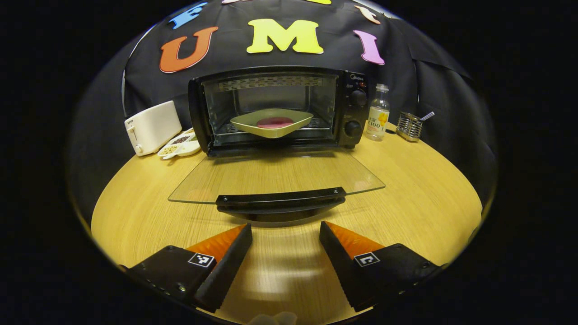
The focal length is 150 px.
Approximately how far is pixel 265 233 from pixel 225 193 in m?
0.092

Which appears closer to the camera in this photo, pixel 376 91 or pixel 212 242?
pixel 212 242

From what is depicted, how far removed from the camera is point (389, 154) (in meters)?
0.284

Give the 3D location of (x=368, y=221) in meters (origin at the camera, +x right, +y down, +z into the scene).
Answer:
(0.100, 0.079, 0.148)

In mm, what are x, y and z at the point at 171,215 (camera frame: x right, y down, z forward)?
(-169, 82, 145)

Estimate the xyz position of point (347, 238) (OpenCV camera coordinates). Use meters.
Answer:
(0.051, 0.070, 0.101)

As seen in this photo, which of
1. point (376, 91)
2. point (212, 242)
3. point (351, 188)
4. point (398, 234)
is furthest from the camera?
point (376, 91)

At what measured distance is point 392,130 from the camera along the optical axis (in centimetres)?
42.9

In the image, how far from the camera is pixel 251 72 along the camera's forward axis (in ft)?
0.592

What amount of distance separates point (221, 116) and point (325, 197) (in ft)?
0.965

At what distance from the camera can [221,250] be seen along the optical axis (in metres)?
0.084

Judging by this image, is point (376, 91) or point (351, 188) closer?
point (351, 188)

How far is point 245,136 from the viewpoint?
269 millimetres

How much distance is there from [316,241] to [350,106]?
0.822ft

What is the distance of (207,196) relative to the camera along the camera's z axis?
18.6cm

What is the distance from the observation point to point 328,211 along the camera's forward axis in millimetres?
167

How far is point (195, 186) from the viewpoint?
0.204 m

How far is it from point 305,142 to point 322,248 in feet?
0.688

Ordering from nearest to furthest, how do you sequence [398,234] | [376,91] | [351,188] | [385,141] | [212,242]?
[212,242] → [398,234] → [351,188] → [376,91] → [385,141]

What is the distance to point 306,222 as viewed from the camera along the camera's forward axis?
0.155 meters

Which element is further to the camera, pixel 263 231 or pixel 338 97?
pixel 338 97

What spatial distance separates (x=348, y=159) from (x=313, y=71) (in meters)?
0.198

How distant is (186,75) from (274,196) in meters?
0.668
